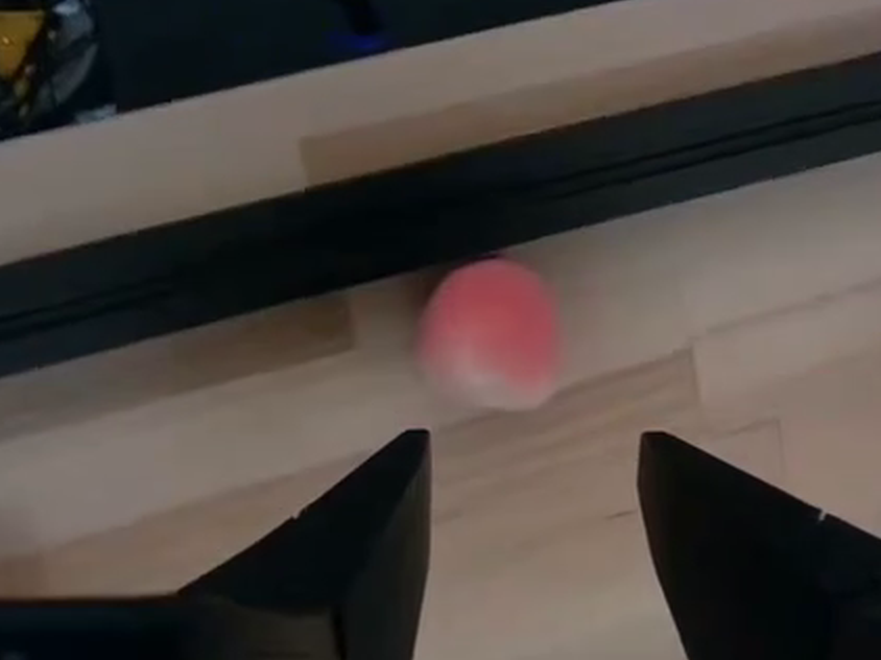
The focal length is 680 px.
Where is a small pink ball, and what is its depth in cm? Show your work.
Pixel: (489, 328)
Endpoints: (490, 260), (490, 406)
Size in pixels = 406 - 260 = 146 px
Physical size ≈ 2.8 cm
Distance from the camera = focal length * physical size / size in pixels = 680 * 2.8 / 146 = 13.0 cm
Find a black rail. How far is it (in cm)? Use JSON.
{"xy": [472, 199], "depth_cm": 13.1}
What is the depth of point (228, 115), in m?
0.13
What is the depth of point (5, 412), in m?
0.14
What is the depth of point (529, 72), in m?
0.14
